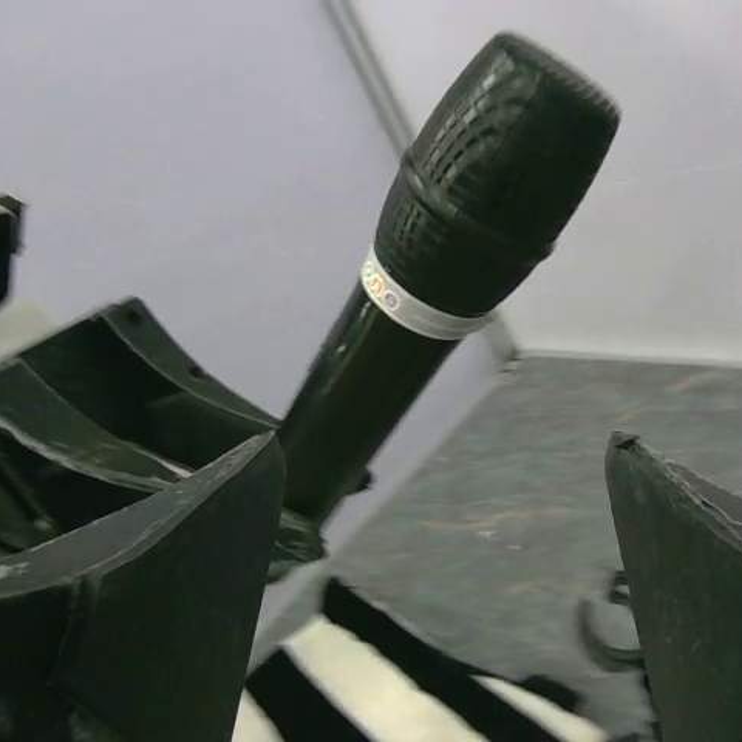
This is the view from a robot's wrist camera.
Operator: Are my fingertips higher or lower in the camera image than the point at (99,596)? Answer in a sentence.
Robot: The fingertips are higher in the camera image.
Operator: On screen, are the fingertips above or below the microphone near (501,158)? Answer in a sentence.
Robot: In the camera image, the fingertips are below the microphone near (501,158).
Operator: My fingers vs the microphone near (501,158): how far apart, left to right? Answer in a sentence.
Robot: Compared with the fingertips, the microphone near (501,158) sits off to the side by 0.013 meters right.
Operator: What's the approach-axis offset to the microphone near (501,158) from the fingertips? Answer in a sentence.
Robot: Along the gripper's pointing direction, the microphone near (501,158) lies ahead of the fingertips by 0.049 meters.
